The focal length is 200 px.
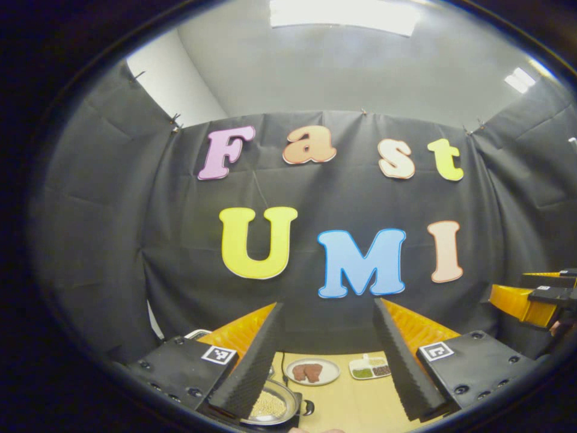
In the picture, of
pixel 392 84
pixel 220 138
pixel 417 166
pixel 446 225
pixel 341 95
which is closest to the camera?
pixel 446 225

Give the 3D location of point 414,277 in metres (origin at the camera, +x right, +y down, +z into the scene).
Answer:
(0.521, 0.298, 0.645)

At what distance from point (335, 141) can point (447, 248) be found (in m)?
0.792

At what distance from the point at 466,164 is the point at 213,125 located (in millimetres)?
1547

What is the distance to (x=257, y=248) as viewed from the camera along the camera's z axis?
2.574ft

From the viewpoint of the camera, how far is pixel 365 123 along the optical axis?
0.857 m

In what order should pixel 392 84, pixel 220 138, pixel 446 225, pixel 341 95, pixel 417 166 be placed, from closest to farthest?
pixel 446 225 → pixel 417 166 → pixel 220 138 → pixel 392 84 → pixel 341 95

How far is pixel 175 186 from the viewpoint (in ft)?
3.017

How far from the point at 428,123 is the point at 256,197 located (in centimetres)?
111.3

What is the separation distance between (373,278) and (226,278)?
0.625 m

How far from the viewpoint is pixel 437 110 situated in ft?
4.855

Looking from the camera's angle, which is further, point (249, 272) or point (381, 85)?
point (381, 85)

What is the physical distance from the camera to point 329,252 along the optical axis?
0.731 m

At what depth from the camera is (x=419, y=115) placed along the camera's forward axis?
1.686 meters

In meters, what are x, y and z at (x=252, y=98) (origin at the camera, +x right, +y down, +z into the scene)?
(-0.578, -1.785, 2.117)

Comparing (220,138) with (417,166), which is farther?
(220,138)

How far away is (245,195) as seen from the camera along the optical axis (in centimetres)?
84.7

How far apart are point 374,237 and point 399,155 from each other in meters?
0.486

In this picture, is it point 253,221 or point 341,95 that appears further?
point 341,95

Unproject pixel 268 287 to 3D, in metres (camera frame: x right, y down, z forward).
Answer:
(-0.093, 0.330, 0.741)

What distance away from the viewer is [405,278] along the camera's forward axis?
65.3 cm

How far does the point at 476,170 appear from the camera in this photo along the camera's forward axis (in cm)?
65.3

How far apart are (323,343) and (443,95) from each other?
290.9 centimetres
